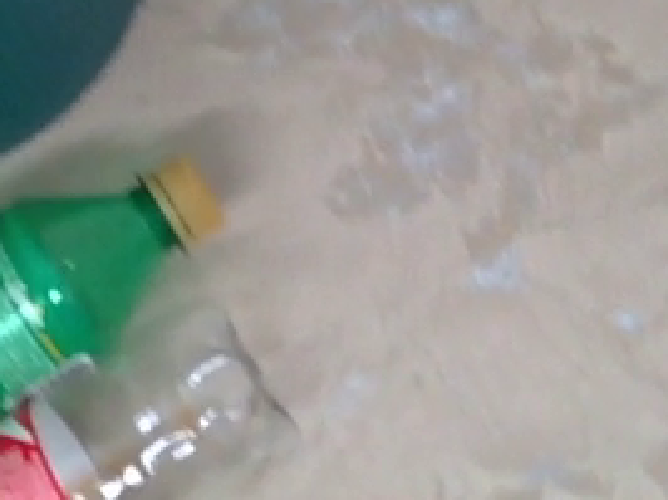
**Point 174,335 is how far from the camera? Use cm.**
31.7 cm.

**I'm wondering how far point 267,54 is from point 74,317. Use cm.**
13.7 cm.

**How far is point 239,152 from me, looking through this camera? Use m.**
0.378 m.

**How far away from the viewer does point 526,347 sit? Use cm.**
36.1 cm.

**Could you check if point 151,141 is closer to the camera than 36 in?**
Yes.

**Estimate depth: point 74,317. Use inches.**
12.2 in.

